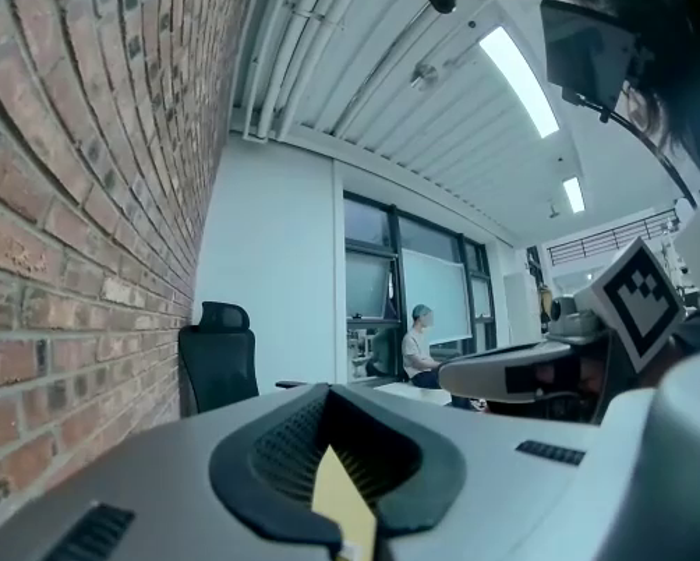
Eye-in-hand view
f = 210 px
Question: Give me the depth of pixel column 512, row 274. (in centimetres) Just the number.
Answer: 363.7

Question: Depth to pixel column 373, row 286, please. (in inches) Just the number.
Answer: 96.3

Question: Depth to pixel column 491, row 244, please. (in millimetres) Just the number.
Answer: 4027

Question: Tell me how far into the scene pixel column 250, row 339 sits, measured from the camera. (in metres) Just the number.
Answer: 1.224

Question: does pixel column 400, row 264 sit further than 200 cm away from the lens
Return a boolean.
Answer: true

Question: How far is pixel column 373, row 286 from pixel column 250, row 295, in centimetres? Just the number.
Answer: 145.5

